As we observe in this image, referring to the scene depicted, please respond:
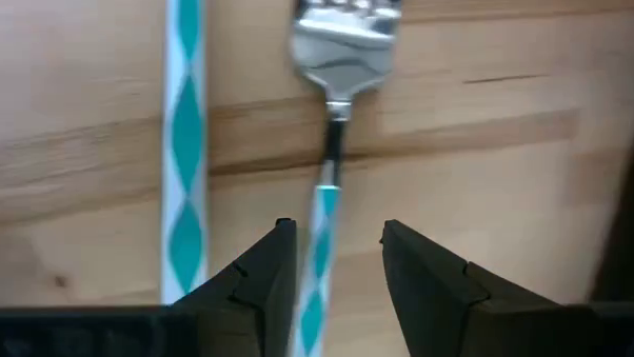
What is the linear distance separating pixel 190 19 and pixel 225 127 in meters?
0.029

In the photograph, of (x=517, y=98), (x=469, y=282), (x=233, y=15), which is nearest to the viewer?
(x=469, y=282)

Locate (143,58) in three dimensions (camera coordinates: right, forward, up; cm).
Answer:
(-4.6, 9.0, 3.2)

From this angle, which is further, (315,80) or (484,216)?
(484,216)

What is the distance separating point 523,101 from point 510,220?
0.046 m

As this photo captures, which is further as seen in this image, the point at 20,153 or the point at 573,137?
the point at 573,137

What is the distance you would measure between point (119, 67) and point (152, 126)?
1.7 centimetres

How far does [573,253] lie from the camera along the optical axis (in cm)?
14.5

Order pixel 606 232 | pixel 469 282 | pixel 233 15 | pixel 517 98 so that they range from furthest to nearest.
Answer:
pixel 606 232
pixel 517 98
pixel 233 15
pixel 469 282

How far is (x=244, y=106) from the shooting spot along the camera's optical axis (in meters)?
0.097

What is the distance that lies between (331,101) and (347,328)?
0.311ft

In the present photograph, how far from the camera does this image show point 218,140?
10.0 centimetres

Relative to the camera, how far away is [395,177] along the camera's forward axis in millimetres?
116

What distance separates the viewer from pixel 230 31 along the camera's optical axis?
90mm

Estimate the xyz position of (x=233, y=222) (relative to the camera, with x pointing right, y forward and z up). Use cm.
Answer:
(-2.7, 11.2, -1.4)

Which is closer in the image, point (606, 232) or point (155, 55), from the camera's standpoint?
point (155, 55)

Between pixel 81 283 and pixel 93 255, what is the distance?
1.3cm

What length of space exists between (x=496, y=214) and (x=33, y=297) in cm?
16.6

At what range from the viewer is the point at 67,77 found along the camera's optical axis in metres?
0.089

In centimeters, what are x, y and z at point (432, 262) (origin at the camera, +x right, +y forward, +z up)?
(2.6, 7.7, -1.9)

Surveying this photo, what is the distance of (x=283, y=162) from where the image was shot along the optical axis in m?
0.108

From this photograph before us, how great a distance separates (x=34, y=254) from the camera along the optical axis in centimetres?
10.7

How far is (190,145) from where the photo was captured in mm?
93
